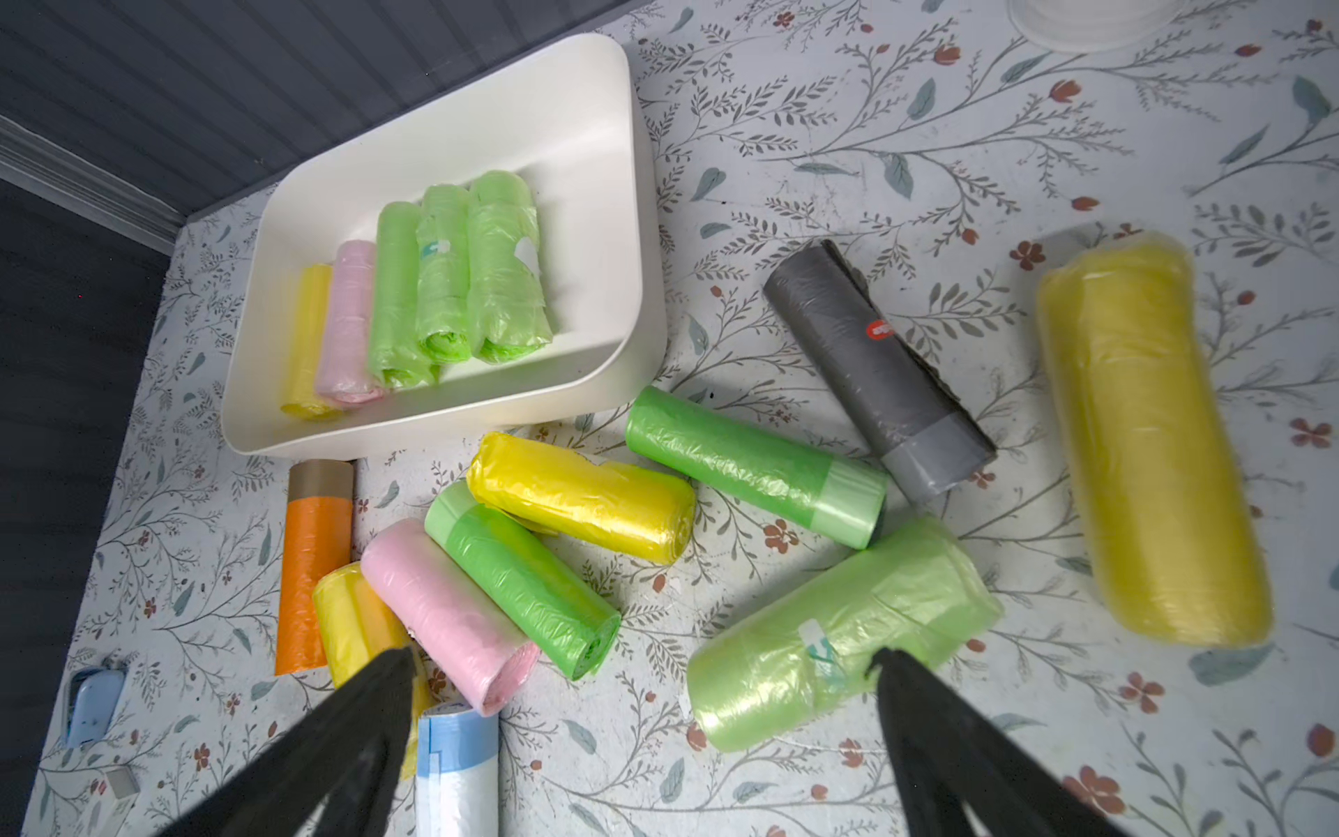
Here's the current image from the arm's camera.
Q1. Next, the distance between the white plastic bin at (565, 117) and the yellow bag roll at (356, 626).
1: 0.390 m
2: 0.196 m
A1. 1

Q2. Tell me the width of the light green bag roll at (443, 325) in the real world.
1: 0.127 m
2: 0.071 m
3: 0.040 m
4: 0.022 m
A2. 3

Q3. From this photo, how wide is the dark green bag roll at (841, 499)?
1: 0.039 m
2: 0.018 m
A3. 1

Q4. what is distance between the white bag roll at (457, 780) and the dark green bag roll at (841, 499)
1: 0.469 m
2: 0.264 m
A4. 2

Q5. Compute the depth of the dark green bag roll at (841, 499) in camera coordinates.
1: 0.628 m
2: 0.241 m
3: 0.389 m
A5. 2

